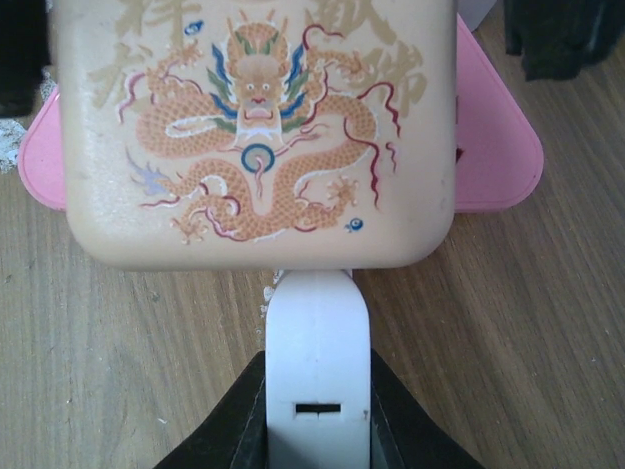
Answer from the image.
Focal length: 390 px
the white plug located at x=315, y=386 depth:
2.4 inches
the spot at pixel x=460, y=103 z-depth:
4.4 inches
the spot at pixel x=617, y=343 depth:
5.1 inches
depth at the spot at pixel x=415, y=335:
5.1 inches
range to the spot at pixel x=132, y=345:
5.1 inches
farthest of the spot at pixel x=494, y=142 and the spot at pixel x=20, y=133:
the spot at pixel x=20, y=133
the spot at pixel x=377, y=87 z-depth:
2.1 inches
